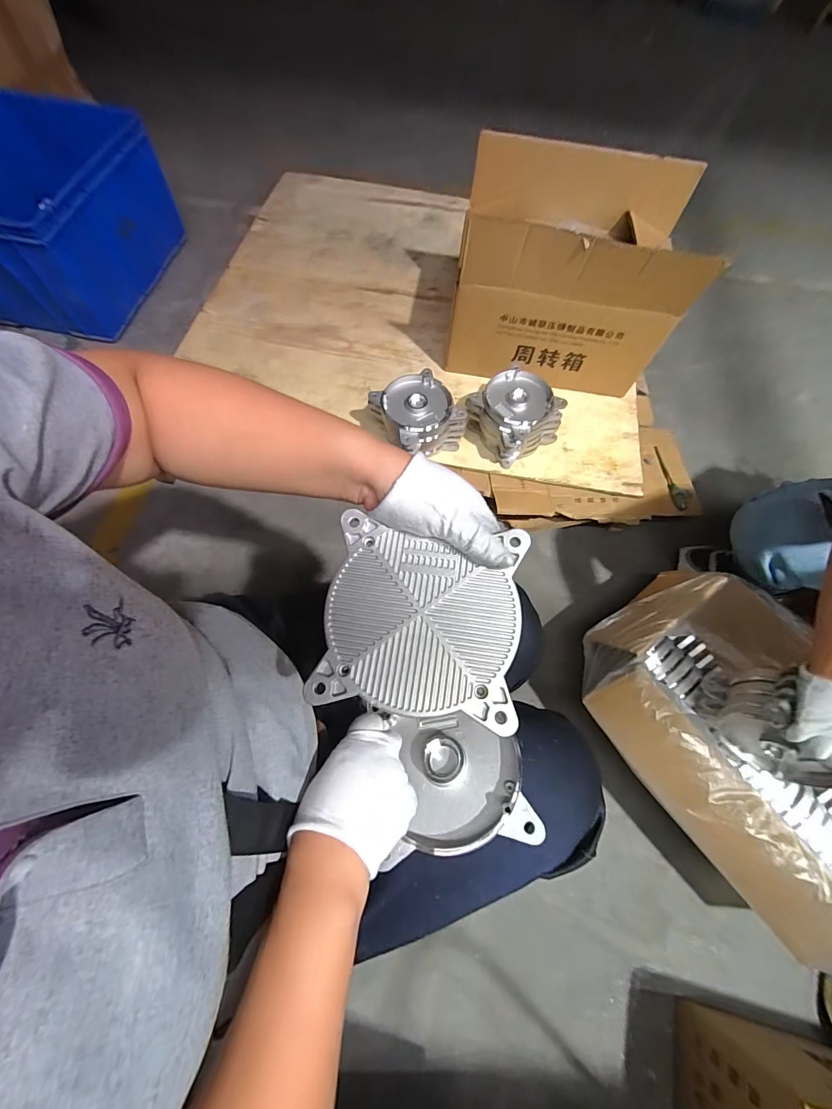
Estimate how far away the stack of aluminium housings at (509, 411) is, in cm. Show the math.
Edge pixels: (486, 450), (565, 400)
Actual size ≈ 18.9 cm
Apparent size = √((565 - 486)² + (450 - 400)²) = 93 px
Focal length ≈ 400 px
Distance from the camera = focal length · actual size / apparent size = 400 · 18.9 / 93 = 81.3 cm
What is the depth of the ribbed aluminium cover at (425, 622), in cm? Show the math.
Edge pixels: (324, 608), (520, 639)
Actual size ≈ 14.3 cm
Apparent size = √((520 - 324)² + (639 - 608)²) = 198 px
Distance from the camera = focal length · actual size / apparent size = 400 · 14.3 / 198 = 28.9 cm
